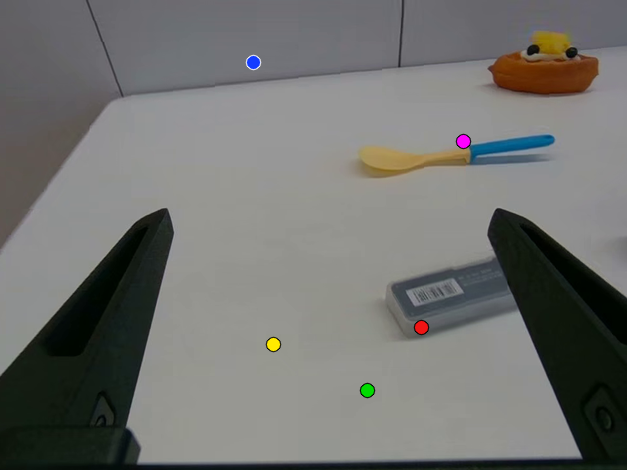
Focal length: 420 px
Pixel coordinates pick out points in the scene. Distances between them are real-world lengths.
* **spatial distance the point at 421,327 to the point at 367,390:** 0.052 m
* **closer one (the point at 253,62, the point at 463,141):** the point at 463,141
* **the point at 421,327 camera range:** 0.258 m
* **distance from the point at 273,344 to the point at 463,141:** 0.295 m
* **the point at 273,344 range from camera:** 0.265 m
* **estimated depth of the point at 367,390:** 0.236 m
